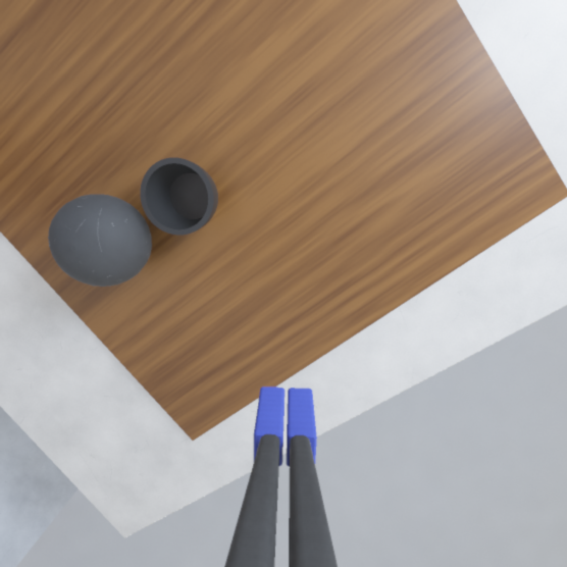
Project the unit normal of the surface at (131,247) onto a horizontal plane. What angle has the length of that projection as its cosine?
Roughly 27°
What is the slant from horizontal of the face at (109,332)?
Roughly 0°
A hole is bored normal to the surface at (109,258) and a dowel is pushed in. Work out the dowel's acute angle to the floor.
Roughly 52°
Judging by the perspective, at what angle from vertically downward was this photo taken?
Roughly 15°
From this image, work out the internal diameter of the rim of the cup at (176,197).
Roughly 2 in
